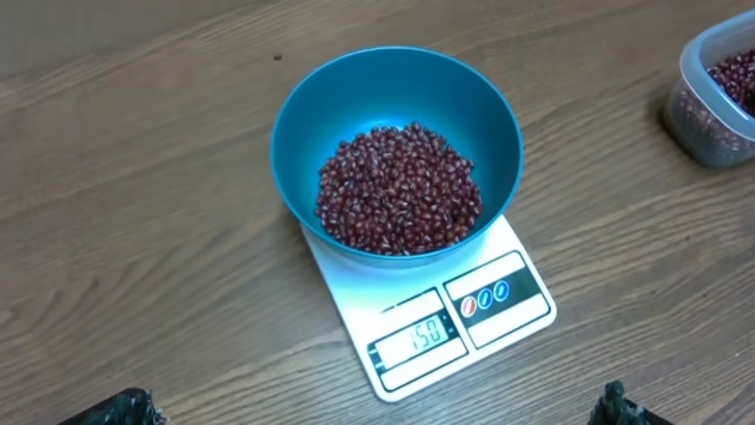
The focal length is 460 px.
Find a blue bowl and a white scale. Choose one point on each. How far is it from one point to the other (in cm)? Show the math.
Blue bowl: pixel (387, 86), depth ~ 35.8 cm
White scale: pixel (435, 315), depth ~ 34.4 cm
Difference in the image plane ~ 18.1 cm
Depth difference = 35.8 - 34.4 = 1.4 cm
Straight-line distance = sqrt(difference in the image plane**2 + depth difference**2) = sqrt(18.1**2 + 1.4**2) = 18.2 cm
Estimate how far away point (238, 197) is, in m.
0.406
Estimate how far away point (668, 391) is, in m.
0.341
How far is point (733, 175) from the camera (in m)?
0.413
